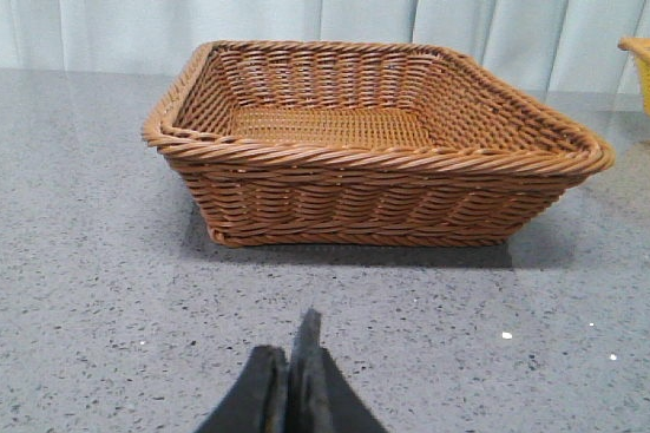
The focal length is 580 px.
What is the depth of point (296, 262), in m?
0.311
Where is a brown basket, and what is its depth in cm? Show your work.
Location: (379, 155)
Endpoints: (148, 143), (608, 143)
Span in pixels = 608 - 148 = 460 px
Actual span: about 23.2 cm
Distance from the camera = focal length * actual span / span in pixels = 580 * 23.2 / 460 = 29.3 cm
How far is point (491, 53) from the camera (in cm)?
74.7
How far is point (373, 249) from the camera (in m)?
0.329
